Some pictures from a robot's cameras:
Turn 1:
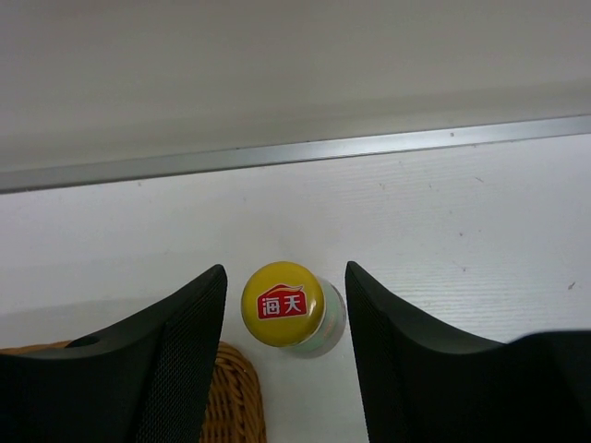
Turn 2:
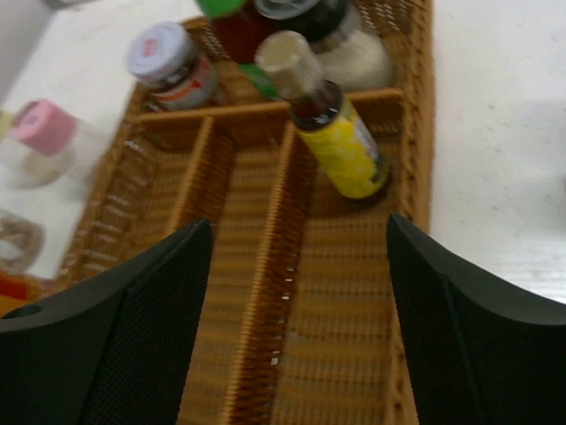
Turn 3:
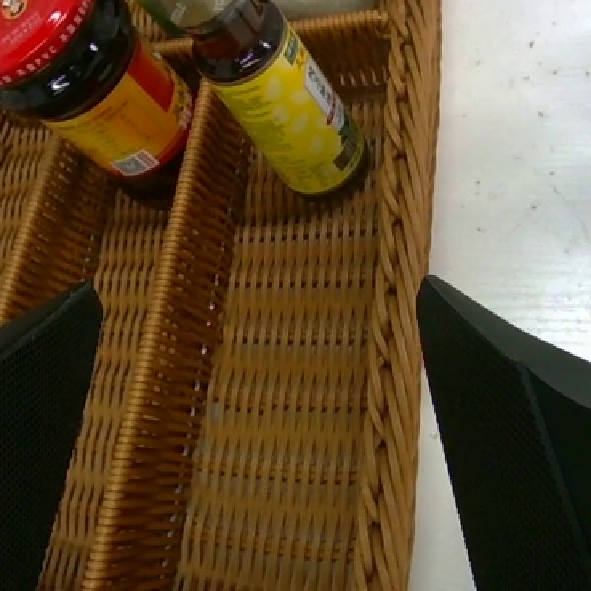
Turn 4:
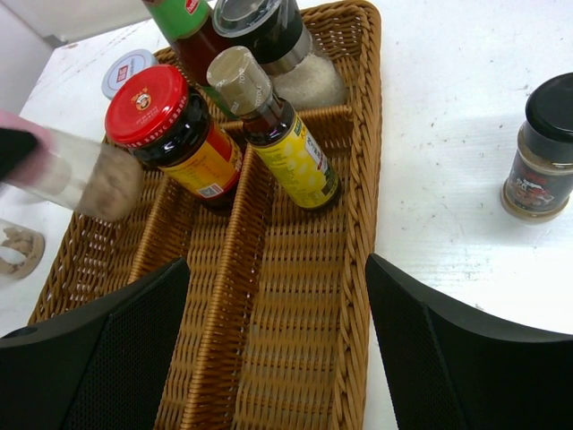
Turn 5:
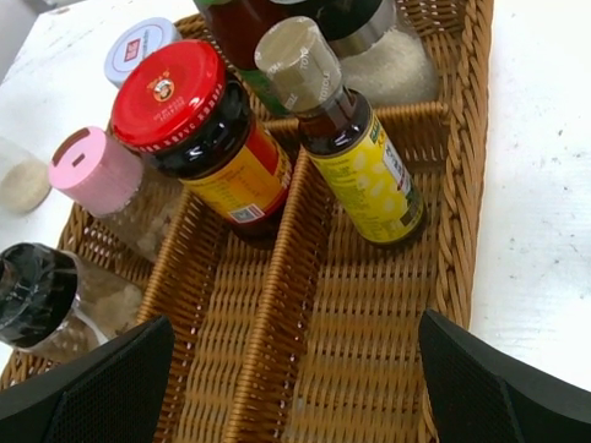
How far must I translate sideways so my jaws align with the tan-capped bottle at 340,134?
0.7 inches right
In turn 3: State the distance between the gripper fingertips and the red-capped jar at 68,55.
5.3 inches
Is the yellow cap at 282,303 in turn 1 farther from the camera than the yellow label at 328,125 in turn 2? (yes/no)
no
